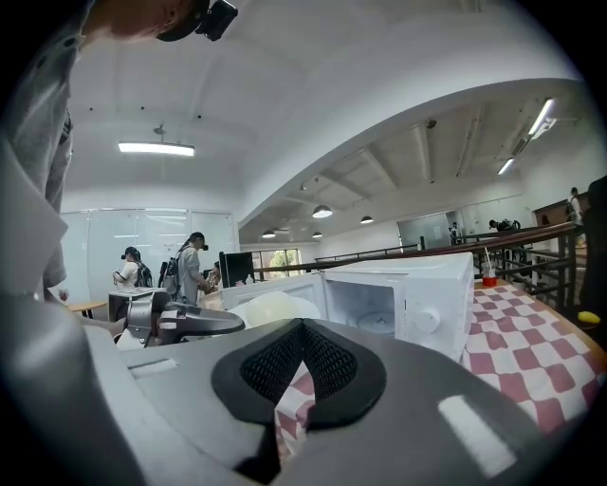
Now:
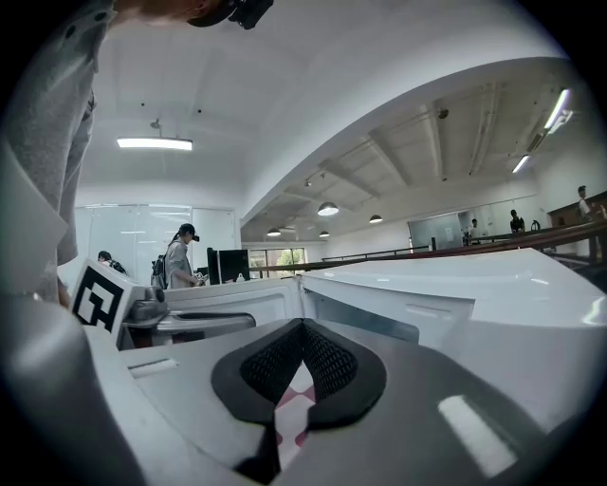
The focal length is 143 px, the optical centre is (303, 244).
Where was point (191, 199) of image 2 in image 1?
[190, 204]
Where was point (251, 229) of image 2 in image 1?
[246, 231]
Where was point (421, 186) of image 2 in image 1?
[409, 188]
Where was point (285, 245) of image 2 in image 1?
[279, 246]
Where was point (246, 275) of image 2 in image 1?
[253, 277]
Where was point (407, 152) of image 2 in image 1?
[396, 157]
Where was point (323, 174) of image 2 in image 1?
[317, 178]
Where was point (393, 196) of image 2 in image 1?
[382, 198]
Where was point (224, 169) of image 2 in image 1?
[221, 173]
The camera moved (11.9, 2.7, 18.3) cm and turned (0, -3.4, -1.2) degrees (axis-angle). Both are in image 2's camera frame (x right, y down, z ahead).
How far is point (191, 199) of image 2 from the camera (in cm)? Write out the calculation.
Match in image 1: (190, 204)
Lens distortion: too large to triangulate
Estimated depth ~ 256.8 cm
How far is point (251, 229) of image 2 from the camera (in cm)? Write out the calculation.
Match in image 1: (246, 231)
Lens distortion: small
With the camera's turn undone = (246, 231) rotated by (0, 3.4, 1.2) degrees = (256, 230)
Disparity in x = 256 - 251 = 5 px, too small to triangulate
Estimated depth ~ 450.3 cm
